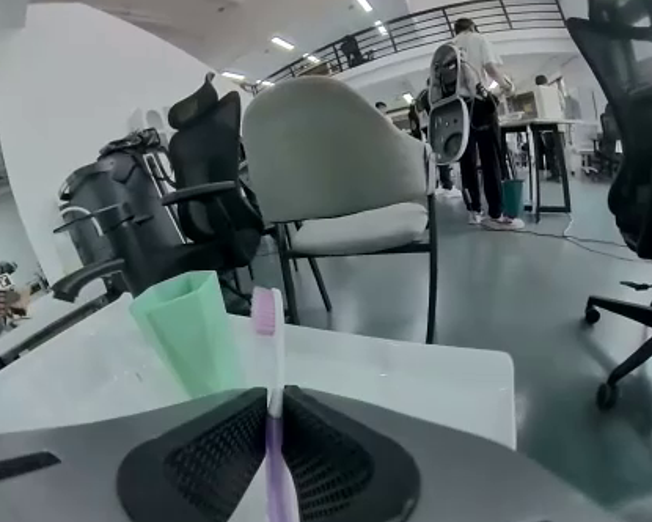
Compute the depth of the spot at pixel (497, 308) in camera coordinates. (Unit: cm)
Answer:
about 92.8 centimetres
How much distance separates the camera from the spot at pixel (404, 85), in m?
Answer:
about 4.420 metres
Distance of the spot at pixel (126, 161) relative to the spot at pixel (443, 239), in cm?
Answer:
about 202.6 centimetres
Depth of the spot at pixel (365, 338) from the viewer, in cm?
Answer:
about 19.1 centimetres
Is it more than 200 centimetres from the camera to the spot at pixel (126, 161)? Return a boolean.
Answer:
false
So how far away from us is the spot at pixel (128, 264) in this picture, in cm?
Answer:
about 20.5 centimetres
